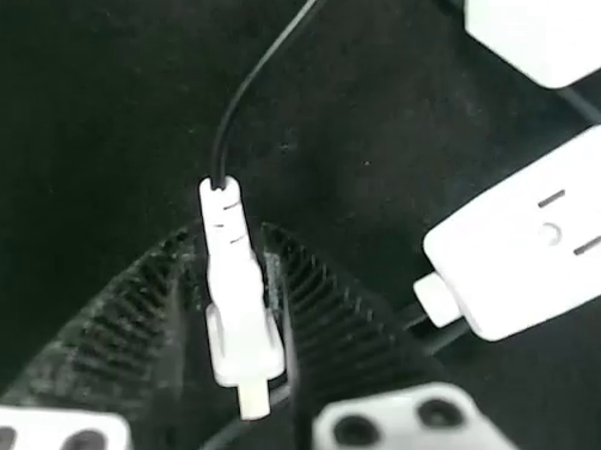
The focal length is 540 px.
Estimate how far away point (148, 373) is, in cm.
8.7
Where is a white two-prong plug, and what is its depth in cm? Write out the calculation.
Location: (235, 303)
Edges: (223, 187), (256, 419)
Span in the image = sqrt((256 - 223)^2 + (419 - 187)^2) = 234 px
Real span: about 5.3 cm
Depth = focal length * real span / span in the image = 540 * 5.3 / 234 = 12.2 cm
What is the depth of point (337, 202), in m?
0.142
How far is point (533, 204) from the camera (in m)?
0.117
